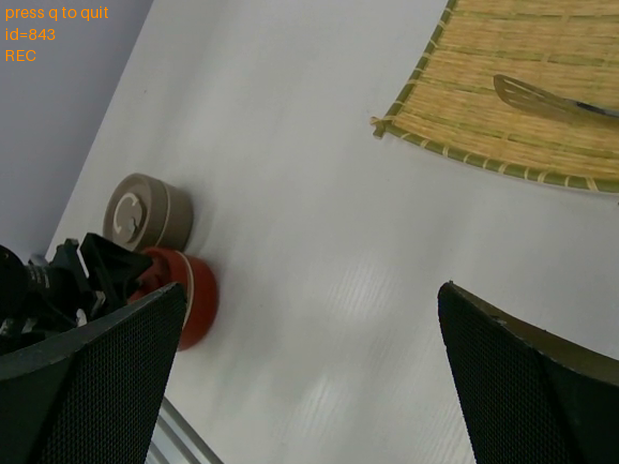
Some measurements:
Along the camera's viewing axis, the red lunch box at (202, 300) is 46.3 cm out.
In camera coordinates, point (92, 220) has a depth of 75.0 cm.
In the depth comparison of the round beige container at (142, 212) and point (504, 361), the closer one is point (504, 361).
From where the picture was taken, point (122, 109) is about 79.2 cm away.
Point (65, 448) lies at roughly 8.1 cm from the camera.
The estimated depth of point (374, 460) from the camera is 32.4 cm.
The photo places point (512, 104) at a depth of 31.8 cm.
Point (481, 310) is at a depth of 11.5 cm.
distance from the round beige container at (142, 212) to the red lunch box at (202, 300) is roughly 14.5 cm
